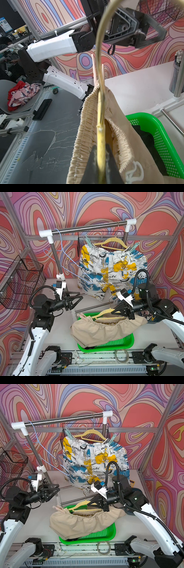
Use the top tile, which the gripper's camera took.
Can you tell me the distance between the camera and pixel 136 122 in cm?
39.7

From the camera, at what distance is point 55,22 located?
0.609 meters

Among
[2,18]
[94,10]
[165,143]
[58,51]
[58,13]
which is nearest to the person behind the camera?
[94,10]

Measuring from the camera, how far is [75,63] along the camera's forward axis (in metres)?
0.776

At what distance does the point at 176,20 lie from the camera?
0.553 m

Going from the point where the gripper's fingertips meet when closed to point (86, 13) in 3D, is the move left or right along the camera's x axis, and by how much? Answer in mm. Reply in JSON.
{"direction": "left", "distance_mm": 24}

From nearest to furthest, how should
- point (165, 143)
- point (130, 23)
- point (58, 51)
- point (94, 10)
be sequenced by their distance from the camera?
1. point (130, 23)
2. point (94, 10)
3. point (165, 143)
4. point (58, 51)

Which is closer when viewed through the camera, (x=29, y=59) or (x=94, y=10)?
(x=94, y=10)

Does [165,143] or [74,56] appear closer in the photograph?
[165,143]

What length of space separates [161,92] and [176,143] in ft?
0.809

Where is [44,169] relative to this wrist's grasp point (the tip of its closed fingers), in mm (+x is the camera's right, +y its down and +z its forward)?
(-223, 278, 394)

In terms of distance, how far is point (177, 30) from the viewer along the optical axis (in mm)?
581

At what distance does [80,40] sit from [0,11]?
2.207 feet

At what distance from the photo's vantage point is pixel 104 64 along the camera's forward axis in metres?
0.760

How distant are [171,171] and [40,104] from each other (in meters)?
0.852

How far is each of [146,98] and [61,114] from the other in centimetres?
52.0

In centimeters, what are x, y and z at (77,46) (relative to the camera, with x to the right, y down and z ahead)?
(-4.7, -13.9, 33.8)

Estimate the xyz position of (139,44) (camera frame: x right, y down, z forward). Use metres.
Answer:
(0.121, -0.112, 0.249)

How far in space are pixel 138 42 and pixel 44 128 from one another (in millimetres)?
662

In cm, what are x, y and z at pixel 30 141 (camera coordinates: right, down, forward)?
(-35.2, 26.9, 62.8)

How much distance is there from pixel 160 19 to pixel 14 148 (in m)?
1.080

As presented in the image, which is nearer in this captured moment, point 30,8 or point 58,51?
point 58,51

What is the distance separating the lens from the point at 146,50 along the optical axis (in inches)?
26.45

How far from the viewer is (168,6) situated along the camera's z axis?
0.505 metres

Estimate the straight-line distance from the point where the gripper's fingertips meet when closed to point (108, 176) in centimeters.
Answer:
3.5

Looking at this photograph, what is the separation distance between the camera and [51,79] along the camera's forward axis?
0.463m

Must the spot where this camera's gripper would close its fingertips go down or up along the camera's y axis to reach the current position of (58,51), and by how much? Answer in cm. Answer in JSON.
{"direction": "up", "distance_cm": 18.1}
